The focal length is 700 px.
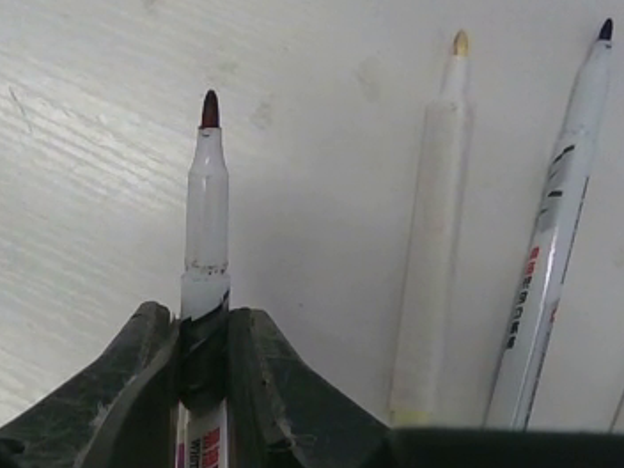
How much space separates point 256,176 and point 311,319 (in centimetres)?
4.4

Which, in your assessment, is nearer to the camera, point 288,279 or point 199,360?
point 199,360

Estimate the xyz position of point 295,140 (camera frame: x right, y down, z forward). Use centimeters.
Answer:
(-0.5, -2.6, 19.8)

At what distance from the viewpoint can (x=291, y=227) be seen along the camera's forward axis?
7.82 inches

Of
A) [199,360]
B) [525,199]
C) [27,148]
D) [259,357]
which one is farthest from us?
[525,199]

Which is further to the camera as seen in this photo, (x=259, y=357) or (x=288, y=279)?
(x=288, y=279)

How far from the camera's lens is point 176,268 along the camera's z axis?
194mm

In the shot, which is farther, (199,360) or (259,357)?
(199,360)

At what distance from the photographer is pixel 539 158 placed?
20.8 centimetres

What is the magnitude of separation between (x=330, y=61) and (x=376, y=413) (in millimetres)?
102

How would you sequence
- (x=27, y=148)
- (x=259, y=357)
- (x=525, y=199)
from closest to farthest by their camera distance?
1. (x=259, y=357)
2. (x=27, y=148)
3. (x=525, y=199)

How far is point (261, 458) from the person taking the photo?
70mm

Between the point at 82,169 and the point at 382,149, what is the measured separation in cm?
8.5

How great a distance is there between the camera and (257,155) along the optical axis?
197 mm

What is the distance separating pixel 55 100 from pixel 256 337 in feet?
0.358

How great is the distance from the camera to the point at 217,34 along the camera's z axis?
0.638ft

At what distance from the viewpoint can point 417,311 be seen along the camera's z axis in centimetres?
20.2

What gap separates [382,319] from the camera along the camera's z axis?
0.204 metres

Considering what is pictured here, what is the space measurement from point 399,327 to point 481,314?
2.3 cm

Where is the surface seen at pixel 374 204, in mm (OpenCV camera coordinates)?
(17, -8, 202)

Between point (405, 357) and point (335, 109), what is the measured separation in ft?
0.239

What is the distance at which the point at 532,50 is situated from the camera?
20.8 centimetres

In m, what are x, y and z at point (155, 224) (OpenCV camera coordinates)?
(-0.044, -0.003, 0.193)
